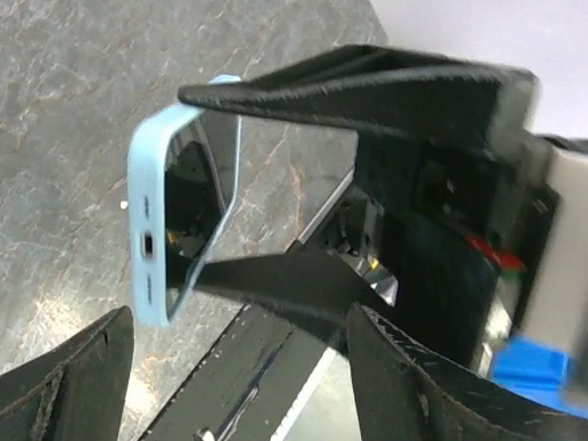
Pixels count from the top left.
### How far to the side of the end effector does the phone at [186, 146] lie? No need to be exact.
Left: 20 mm

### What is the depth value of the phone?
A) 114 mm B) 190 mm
B)

